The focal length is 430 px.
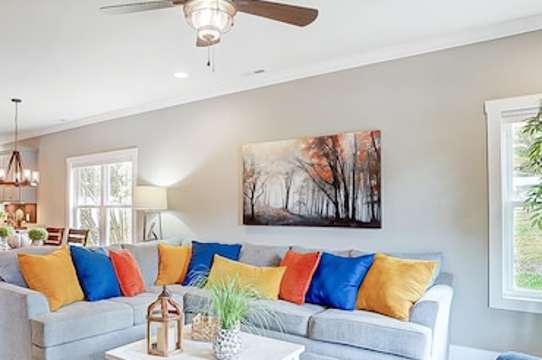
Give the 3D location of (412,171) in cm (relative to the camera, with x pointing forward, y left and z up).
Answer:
(410, -124, 6)

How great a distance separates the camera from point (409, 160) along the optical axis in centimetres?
412

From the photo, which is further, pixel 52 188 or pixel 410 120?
pixel 52 188

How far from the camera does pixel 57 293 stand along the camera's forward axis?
124 inches

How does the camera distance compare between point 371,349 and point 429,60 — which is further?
point 429,60

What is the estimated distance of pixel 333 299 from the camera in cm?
362

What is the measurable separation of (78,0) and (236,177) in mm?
2690

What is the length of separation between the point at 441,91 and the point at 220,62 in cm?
206

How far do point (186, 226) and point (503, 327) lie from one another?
3534 millimetres

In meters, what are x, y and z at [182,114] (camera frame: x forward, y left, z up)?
(5.61, 1.20, 0.86)

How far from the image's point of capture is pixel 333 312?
3458 mm

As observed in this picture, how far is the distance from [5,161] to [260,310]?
692cm

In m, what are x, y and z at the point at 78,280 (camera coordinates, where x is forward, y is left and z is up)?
(3.44, 1.67, -0.87)

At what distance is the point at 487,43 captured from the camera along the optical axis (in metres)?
3.89

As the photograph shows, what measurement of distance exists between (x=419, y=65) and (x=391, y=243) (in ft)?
5.33

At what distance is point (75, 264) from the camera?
3.49 metres

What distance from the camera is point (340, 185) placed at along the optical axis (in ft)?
14.4

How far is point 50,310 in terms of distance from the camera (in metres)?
3.04

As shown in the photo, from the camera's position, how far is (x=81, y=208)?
688 cm

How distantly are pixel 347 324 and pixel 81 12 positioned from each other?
3053 mm

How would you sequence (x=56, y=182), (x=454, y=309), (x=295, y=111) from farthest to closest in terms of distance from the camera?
1. (x=56, y=182)
2. (x=295, y=111)
3. (x=454, y=309)

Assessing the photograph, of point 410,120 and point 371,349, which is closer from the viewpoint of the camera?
point 371,349

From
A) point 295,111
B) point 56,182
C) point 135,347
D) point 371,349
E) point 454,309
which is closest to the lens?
point 135,347
